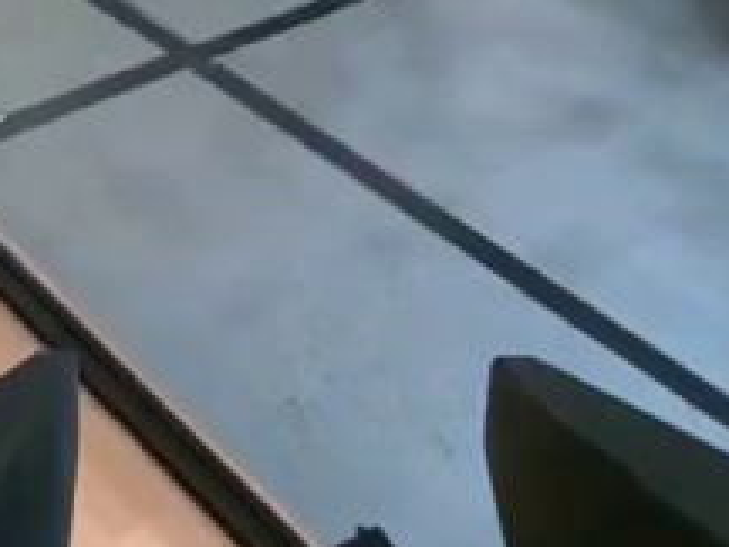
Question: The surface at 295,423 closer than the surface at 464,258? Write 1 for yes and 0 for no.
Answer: 1

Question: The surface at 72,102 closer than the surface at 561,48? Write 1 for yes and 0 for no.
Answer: 1

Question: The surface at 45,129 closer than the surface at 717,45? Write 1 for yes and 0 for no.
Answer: 1

